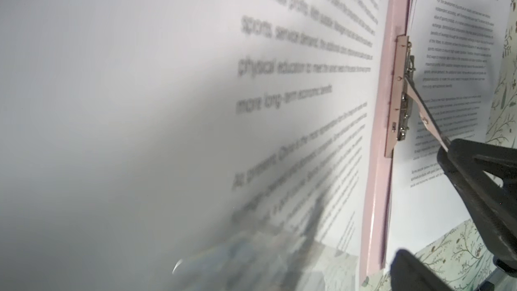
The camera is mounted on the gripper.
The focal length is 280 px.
**Distance the end effector must still advance to draw level with the pale pink folder?
(1) 12 centimeters (2) 24 centimeters (3) 6 centimeters (4) 49 centimeters**
(1) 12 centimeters

**right shift needed to reach the pale pink folder?
(1) No (2) Yes**
(2) Yes

